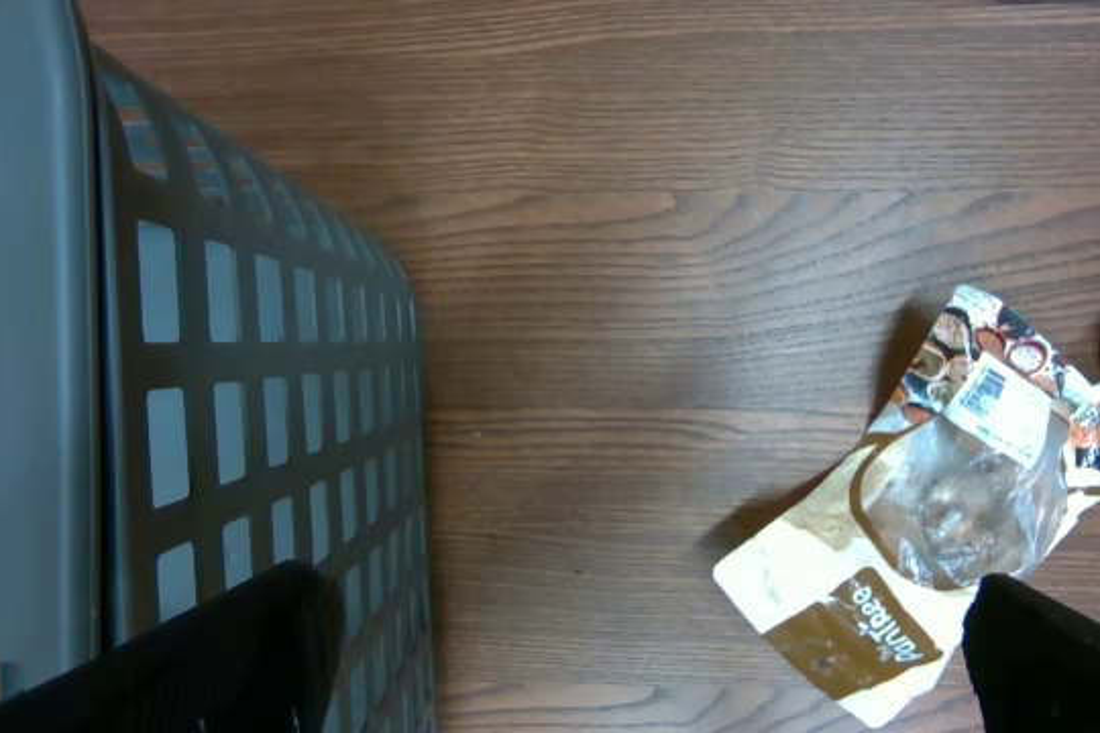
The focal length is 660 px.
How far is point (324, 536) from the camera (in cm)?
21.8
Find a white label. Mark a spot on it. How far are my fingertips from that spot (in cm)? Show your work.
Where the fingertips would meet: pixel (639, 603), depth ~ 9.5 cm
White label: pixel (999, 408), depth ~ 32.1 cm
Ahead = object depth - fingertip depth = 32.1 - 9.5 = 22.6 cm
Right of the fingertips ~ 17.3 cm
Down from the fingertips ~ -1.5 cm
Distance = sqrt(ahead**2 + right**2 + down**2) = sqrt(22.6**2 + 17.3**2 + (-1.5)**2) = 28.5 cm
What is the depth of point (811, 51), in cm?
36.5
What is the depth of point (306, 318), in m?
0.21
